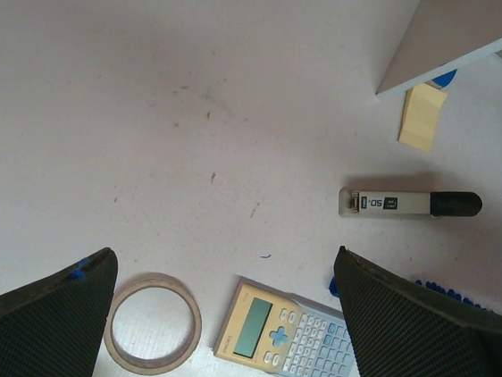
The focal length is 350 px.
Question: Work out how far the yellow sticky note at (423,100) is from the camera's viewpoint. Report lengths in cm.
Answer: 42.3cm

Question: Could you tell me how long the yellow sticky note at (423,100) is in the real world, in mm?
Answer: 74mm

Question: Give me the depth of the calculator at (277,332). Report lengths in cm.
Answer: 36.2cm

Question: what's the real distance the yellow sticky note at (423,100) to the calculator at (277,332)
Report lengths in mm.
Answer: 327mm

